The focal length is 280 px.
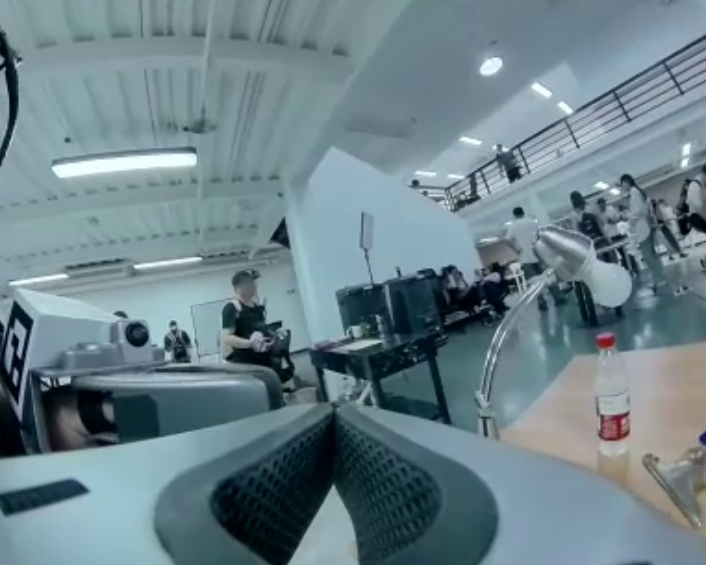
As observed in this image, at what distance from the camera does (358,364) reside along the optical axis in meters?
1.658

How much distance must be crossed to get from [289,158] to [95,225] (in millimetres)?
2906

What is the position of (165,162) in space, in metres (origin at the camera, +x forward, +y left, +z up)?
(1.859, 1.486, 0.959)

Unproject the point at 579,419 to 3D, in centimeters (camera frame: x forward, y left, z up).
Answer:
(51.7, -52.9, -32.1)

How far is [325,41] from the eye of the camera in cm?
155.7

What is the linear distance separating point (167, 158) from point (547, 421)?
2.639 m

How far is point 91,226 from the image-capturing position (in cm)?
296.9

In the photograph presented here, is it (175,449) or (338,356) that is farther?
(338,356)

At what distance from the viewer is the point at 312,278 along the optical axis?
3.176 meters

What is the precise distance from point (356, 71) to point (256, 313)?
2004mm

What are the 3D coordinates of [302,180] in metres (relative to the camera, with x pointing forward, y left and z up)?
(3.170, 0.592, 1.214)

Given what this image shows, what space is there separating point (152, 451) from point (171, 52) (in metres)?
2.018

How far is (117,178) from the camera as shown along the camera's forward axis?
7.612 ft

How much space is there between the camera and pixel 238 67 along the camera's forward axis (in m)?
1.426

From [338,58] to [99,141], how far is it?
2088mm

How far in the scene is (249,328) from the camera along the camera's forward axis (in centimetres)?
216.3

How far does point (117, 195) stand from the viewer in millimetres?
2519

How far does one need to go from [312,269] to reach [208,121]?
190.2 centimetres

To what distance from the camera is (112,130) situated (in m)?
1.657
